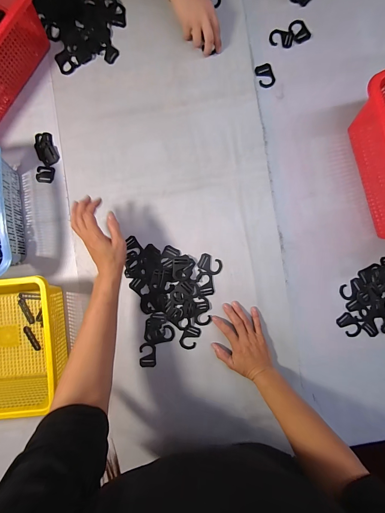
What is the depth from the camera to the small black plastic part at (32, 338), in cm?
52.6
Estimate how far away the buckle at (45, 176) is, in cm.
53.1
